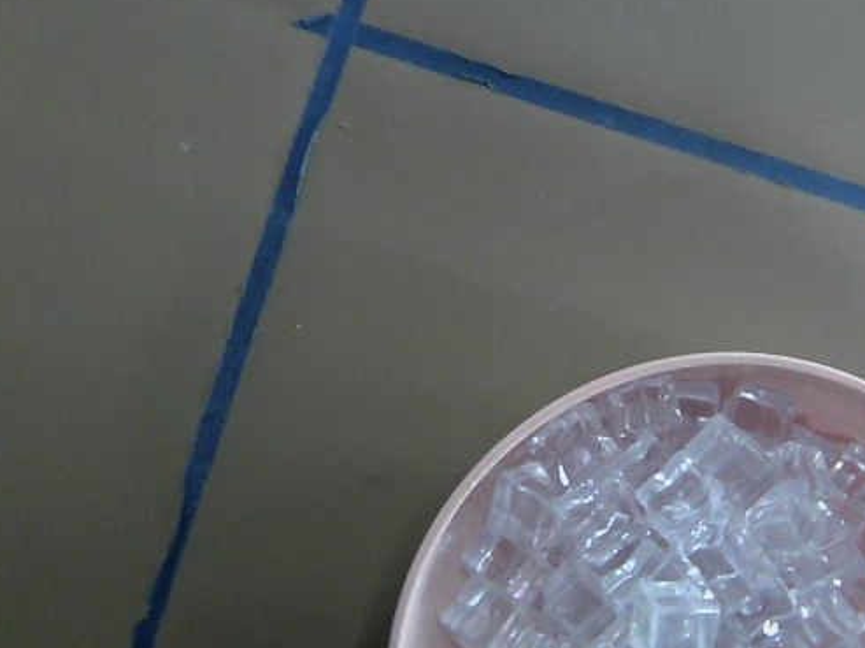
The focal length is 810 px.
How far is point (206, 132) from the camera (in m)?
0.330
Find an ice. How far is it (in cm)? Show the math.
Position in the image: (676, 619)
Endpoints: (632, 626), (714, 634)
Size in the image = √((714 − 632)² + (634 − 626)²) = 82 px
True size ≈ 2.8 cm
Distance = focal length × true size / size in the image = 810 × 2.8 / 82 = 27.7 cm
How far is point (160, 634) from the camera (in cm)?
33.6
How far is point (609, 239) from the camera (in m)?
0.338
